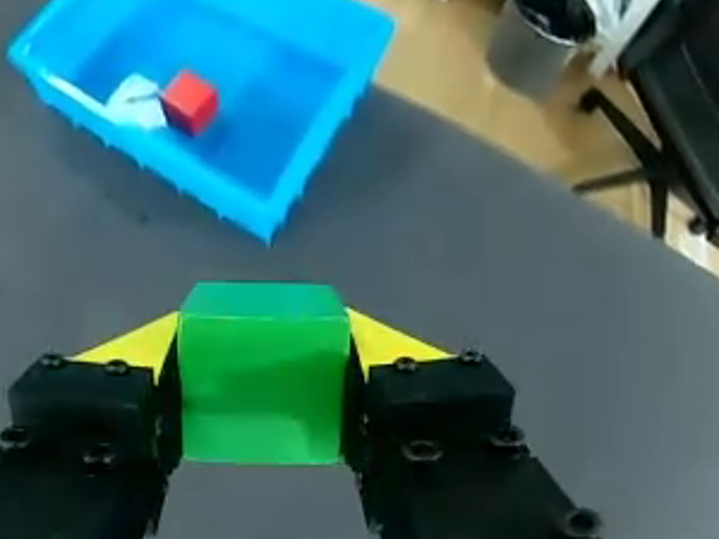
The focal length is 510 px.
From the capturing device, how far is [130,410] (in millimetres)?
73

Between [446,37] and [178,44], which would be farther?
[446,37]

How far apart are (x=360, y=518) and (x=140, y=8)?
42.7 centimetres

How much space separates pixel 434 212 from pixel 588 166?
3.625ft

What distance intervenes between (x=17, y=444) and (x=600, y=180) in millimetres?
1348

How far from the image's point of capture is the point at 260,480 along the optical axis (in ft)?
0.964

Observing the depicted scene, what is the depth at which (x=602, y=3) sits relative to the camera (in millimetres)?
1196

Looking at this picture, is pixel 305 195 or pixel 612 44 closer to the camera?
pixel 305 195

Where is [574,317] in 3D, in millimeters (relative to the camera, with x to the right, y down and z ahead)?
(159, 43, 355)

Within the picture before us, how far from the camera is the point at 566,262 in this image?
0.366 meters

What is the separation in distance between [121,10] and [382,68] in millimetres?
1001

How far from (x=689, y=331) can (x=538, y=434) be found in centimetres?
16.8

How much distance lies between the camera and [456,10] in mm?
1345

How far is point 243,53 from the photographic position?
366 millimetres

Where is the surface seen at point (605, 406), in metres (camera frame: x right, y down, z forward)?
(0.183, 0.112, 0.340)

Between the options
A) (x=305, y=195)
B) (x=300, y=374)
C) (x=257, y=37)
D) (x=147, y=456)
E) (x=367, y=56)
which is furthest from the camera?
(x=257, y=37)

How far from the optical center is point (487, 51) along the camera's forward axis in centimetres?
131.0

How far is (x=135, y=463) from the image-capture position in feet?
0.229

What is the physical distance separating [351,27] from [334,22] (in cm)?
1.4

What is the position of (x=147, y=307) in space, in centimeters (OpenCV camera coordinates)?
(-13.4, 3.0, 30.9)

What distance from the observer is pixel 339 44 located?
35.4cm

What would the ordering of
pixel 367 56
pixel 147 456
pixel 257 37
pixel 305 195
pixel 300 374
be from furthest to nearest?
pixel 257 37 > pixel 305 195 > pixel 367 56 > pixel 300 374 > pixel 147 456

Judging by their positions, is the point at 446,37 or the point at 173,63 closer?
the point at 173,63
